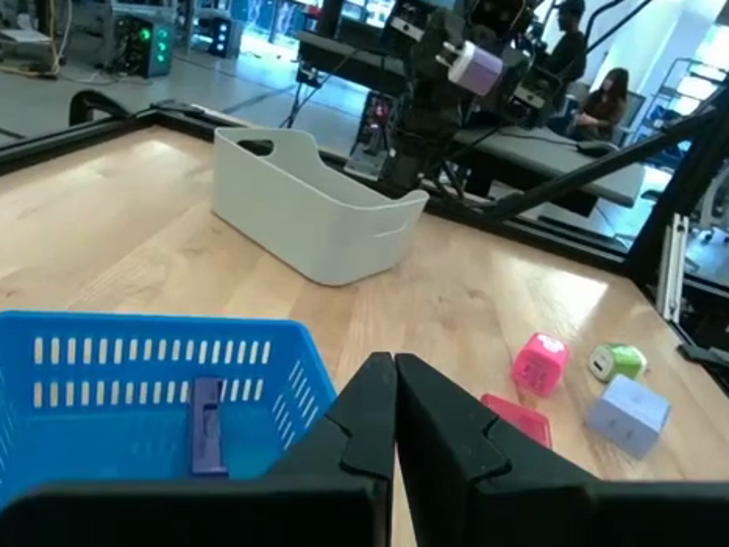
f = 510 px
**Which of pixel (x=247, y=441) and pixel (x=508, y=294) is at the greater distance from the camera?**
pixel (x=508, y=294)

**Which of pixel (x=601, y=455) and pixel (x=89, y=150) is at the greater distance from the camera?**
pixel (x=89, y=150)

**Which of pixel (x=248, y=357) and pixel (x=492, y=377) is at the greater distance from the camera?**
pixel (x=492, y=377)

